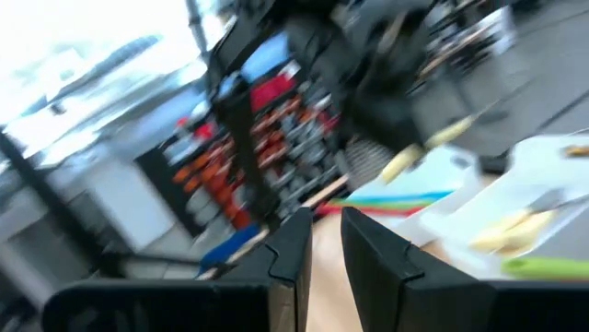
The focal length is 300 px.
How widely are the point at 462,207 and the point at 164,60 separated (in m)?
4.27

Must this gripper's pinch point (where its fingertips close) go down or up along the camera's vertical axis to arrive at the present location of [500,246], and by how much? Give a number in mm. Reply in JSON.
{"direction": "down", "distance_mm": 50}

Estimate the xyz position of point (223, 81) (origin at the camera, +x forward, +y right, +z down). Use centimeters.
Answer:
(52.0, -12.7, -15.2)

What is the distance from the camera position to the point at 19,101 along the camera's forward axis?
336.3 centimetres

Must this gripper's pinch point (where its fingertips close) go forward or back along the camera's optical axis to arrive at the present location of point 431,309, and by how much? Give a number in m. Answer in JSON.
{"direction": "back", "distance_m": 0.061}

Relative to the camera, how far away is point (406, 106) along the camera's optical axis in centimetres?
26.3

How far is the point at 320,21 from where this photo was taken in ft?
1.00

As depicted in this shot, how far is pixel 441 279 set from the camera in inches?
2.26

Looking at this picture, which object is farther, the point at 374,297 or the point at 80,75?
the point at 80,75

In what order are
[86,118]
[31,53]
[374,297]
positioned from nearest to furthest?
[374,297] → [31,53] → [86,118]

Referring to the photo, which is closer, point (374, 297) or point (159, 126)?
point (374, 297)

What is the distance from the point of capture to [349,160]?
0.68 meters

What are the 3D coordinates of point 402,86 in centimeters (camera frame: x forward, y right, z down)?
(26.6, 9.6, -7.3)

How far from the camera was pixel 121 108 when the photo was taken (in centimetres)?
393.2

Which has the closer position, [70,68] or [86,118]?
[70,68]

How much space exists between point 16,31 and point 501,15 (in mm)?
5379

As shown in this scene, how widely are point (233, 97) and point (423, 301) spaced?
550 millimetres

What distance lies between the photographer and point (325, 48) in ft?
0.98

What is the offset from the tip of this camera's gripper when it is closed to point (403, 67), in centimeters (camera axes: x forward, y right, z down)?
(14.8, 8.3, -10.6)

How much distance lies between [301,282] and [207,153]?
2.62 metres

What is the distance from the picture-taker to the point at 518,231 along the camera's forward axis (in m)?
0.26

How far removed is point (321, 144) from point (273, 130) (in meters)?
0.40

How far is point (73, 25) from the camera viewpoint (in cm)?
314.8

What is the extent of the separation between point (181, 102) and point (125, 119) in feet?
2.52

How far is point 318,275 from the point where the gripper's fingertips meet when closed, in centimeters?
47.3

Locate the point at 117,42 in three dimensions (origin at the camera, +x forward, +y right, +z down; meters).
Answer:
(3.431, -2.075, -1.458)

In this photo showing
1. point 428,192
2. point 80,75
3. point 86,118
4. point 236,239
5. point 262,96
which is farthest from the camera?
point 86,118
